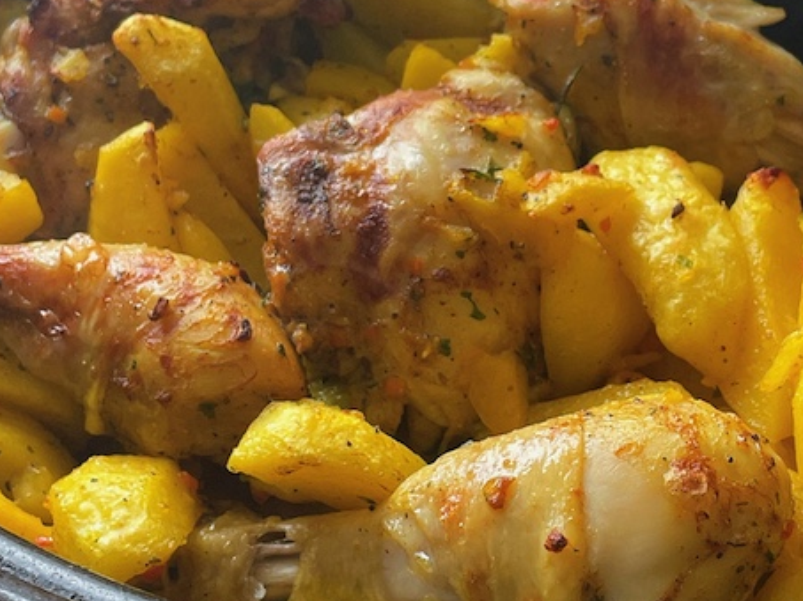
### Report the depth value at the roasted chicken drumstick at (541, 541). Give it in cm.
46.8 cm

